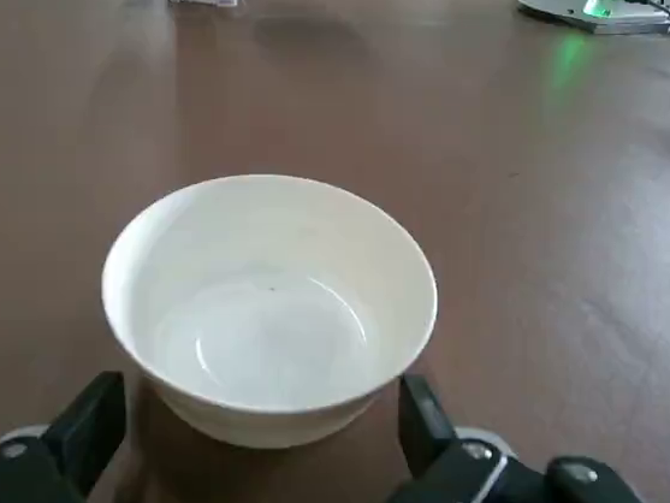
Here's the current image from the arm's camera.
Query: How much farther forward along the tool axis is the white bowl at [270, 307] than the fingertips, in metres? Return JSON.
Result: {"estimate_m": 0.058}
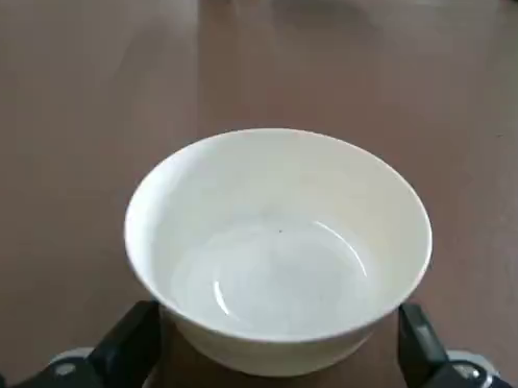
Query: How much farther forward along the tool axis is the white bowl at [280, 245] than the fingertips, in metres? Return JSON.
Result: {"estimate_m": 0.050}
